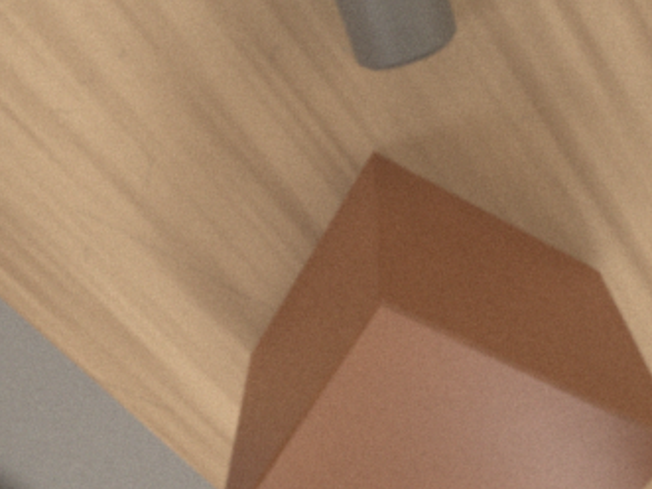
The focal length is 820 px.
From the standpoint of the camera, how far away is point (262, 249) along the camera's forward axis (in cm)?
13.7

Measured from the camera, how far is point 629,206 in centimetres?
13.1

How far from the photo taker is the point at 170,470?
0.162 meters

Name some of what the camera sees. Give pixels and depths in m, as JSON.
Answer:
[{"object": "block", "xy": [440, 411], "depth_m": 0.096}]

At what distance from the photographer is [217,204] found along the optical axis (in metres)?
0.133

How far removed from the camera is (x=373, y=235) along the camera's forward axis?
0.104 meters

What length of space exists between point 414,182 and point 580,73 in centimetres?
2.9

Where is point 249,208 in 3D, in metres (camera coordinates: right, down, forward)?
(-0.012, -0.006, 0.133)

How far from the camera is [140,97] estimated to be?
0.125 metres

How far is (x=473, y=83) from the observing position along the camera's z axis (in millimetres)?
122

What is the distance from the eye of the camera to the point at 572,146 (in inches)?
4.98

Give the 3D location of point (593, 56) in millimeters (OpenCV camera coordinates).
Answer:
(39, -28, 120)
